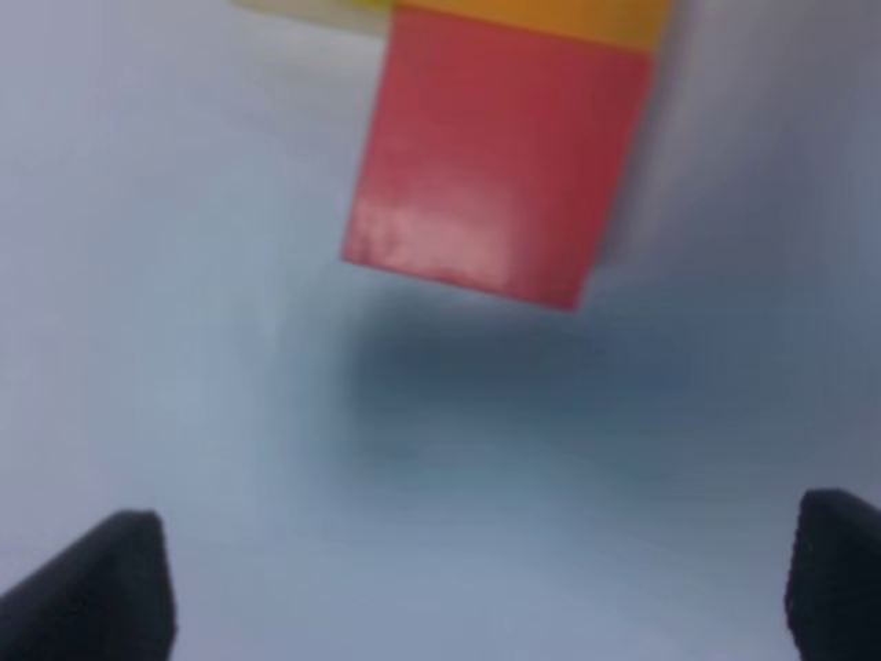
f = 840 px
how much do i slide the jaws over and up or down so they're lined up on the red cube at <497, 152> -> right: 0.7 cm, up: 4.9 cm
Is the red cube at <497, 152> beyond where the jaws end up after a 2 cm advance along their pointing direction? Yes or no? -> yes
